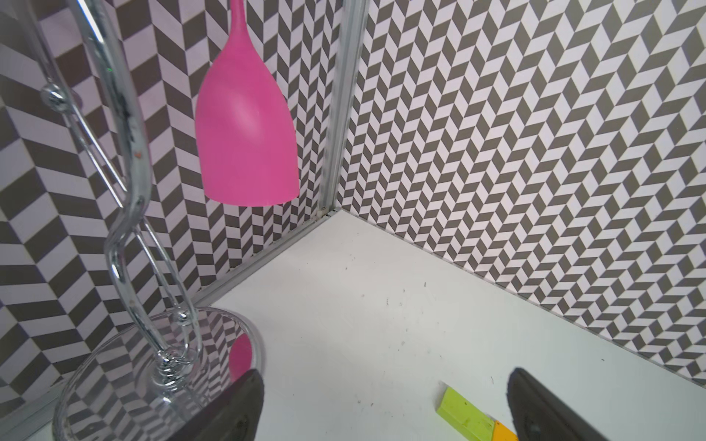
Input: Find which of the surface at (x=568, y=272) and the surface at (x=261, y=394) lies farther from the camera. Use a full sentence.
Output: Of the surface at (x=568, y=272) and the surface at (x=261, y=394), the one sitting further away is the surface at (x=568, y=272).
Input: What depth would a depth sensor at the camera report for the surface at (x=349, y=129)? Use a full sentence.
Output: The camera is separated from the surface at (x=349, y=129) by 54.4 cm.
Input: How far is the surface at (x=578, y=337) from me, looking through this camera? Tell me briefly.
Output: The depth of the surface at (x=578, y=337) is 45.2 cm.
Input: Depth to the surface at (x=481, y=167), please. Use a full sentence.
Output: In camera coordinates, the surface at (x=481, y=167) has a depth of 47.1 cm.
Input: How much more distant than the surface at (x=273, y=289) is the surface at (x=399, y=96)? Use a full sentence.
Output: Relative to the surface at (x=273, y=289), the surface at (x=399, y=96) is further back by 11.1 cm.
